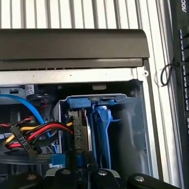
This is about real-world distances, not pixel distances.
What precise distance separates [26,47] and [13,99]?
65 millimetres

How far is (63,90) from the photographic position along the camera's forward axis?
0.18 meters

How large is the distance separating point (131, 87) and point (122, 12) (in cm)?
24.8

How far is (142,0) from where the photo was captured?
1.347 feet

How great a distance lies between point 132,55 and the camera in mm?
180

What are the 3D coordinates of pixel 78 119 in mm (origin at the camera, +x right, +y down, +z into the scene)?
(-13, 21, 178)

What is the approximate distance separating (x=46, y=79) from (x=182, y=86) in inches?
10.93

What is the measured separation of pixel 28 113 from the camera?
0.701 feet

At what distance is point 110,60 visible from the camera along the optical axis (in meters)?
0.18

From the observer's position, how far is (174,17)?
0.40m

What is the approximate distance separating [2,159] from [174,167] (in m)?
0.29

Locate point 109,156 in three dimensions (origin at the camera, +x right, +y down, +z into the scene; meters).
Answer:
(0.013, 0.057, 0.201)

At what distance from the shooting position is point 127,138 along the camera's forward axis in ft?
0.72

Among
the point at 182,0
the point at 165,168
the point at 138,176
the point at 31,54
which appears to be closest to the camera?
the point at 138,176

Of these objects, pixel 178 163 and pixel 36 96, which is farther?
pixel 178 163

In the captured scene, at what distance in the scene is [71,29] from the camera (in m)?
0.17

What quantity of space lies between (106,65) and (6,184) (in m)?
0.12

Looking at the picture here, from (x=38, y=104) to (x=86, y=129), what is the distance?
0.06 metres

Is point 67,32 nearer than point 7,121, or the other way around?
point 67,32

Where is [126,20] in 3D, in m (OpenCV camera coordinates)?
(0.057, -0.133, 0.395)

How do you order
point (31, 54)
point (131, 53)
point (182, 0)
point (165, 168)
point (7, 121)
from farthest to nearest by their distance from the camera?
point (182, 0), point (165, 168), point (7, 121), point (131, 53), point (31, 54)

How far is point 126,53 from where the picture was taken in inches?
7.07

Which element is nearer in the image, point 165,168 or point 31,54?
point 31,54
